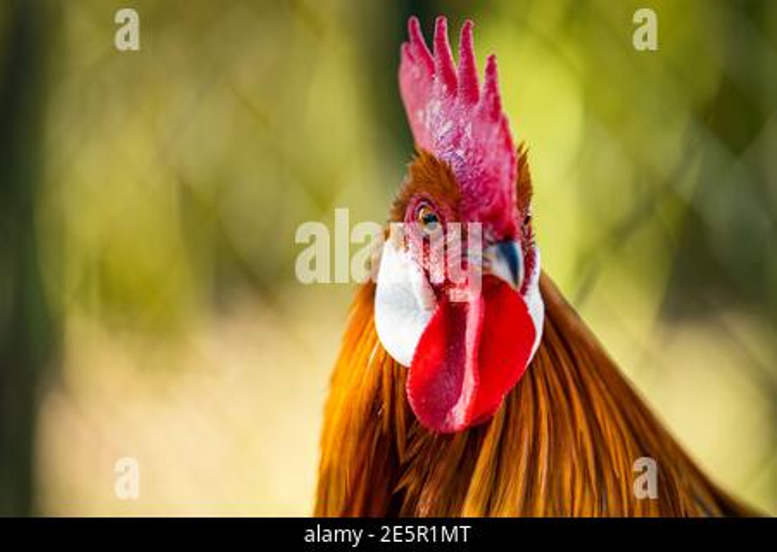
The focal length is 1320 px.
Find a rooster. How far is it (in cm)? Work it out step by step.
Pixel: (484, 345)
Edge pixels: (411, 18), (529, 514)
Apparent size = sqrt((529 - 411)**2 + (514 - 18)**2) = 510 px
True size ~ 17.0 cm
Distance = focal length * true size / apparent size = 1320 * 17.0 / 510 = 44.0 cm
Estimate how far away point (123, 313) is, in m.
0.499
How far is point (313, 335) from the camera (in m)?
0.491
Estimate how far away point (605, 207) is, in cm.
48.5
